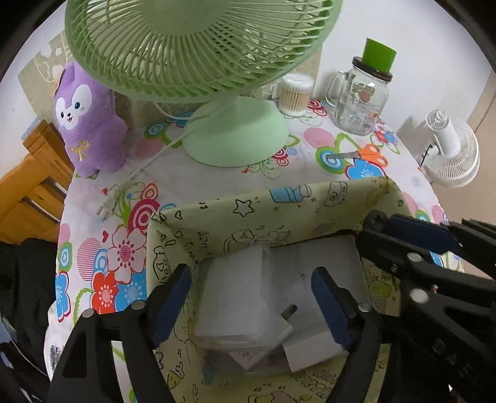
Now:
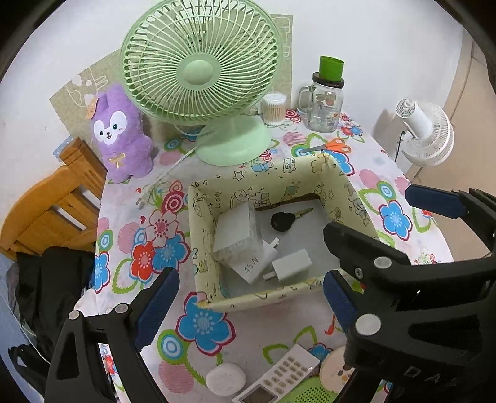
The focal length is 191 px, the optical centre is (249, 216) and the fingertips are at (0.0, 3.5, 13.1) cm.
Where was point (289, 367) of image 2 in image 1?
out of view
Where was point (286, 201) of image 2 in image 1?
[311, 239]
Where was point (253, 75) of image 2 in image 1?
[283, 27]
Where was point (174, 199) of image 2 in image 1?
[146, 212]
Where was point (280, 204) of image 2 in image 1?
[300, 242]
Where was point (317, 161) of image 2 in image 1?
[377, 190]
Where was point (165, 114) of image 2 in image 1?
[129, 84]
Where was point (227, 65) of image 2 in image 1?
[239, 5]
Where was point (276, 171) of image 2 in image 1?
[313, 203]
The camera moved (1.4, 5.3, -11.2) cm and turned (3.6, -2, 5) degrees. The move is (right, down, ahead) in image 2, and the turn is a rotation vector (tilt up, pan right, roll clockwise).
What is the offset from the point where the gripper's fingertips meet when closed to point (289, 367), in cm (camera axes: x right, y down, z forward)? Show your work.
In image 1: out of view, so can't triangulate
Depth by eye: about 18.0 cm
Right of the camera: about 5.0 cm
Down from the camera: about 18.9 cm
Offset = (right, down, depth) - fingertips = (5.0, 18.9, 18.0) - (0.0, 3.5, 13.1) = (5.0, 15.4, 4.9) cm
Between the fingers? no
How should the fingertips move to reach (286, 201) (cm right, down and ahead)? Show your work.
In image 1: (311, 239)
Lens distortion: small
Corrected for the turn = (311, 239) rotated by (-3.6, 2, -5) degrees = (321, 246)
Disparity in y = 246 - 201 = 45 px
Pixels from centre = 246 - 216 = 30 px
Depth = (focal length * move down - pixels from centre * move ahead) / disparity = (191 * 5.3 - 30 * (-11.2)) / 45 = (1012.3 - (-336)) / 45 = 1348.3 / 45 = 30.0 cm
Right of the camera = (x - centre x) * depth / focal length = (286 - 249) * 30.0 / 191 = 5.8 cm
Down from the camera = (y - centre y) * depth / focal length = (201 - 216) * 30.0 / 191 = -2.4 cm
Offset = (right, down, depth) - fingertips = (5.8, -2.4, 30.0) - (0.0, 3.5, 13.1) = (5.8, -5.9, 16.9) cm
Between the fingers? no
